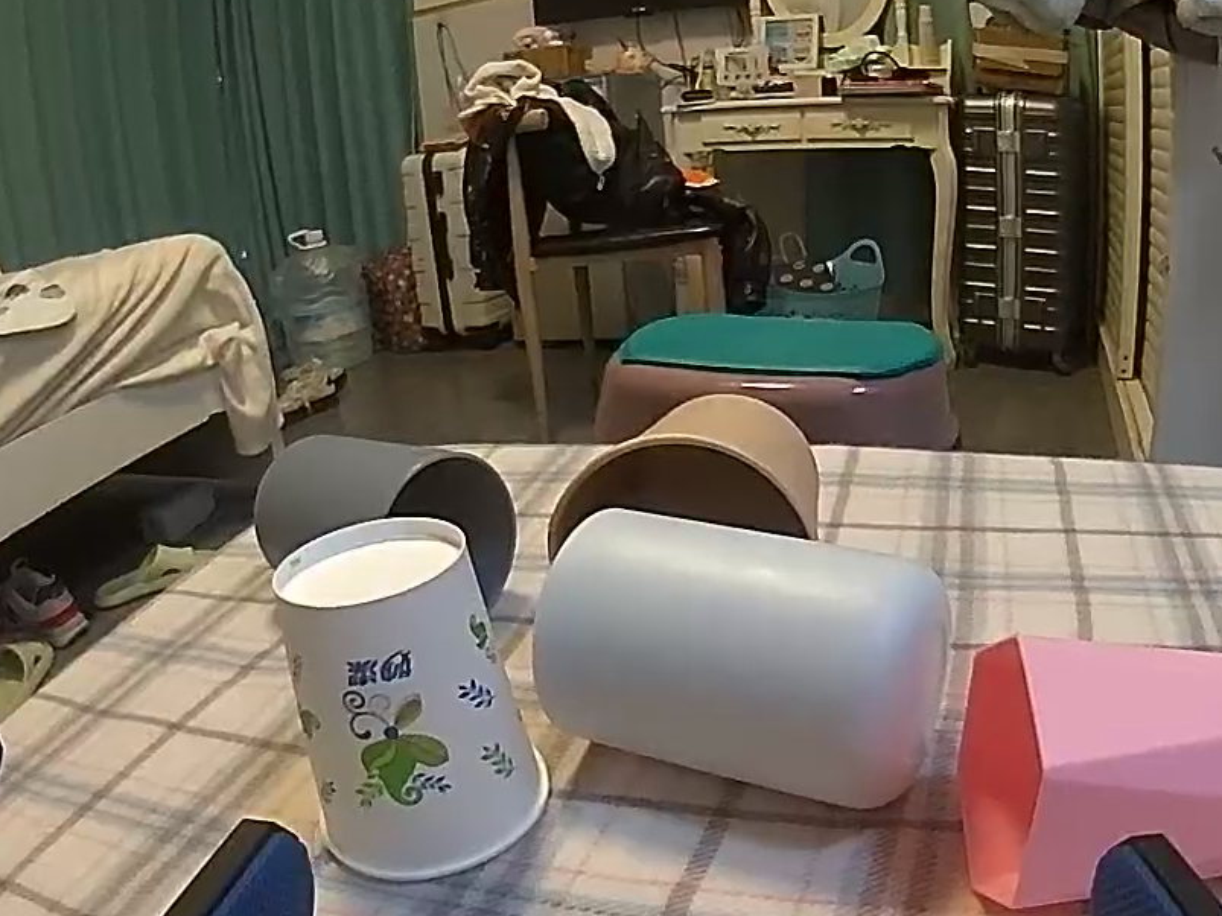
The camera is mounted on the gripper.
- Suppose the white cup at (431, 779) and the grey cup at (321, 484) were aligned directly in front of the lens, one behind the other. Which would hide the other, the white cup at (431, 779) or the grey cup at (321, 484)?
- the white cup
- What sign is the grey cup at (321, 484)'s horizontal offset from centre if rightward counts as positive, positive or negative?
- negative
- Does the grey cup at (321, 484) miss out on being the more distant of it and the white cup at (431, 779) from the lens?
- no
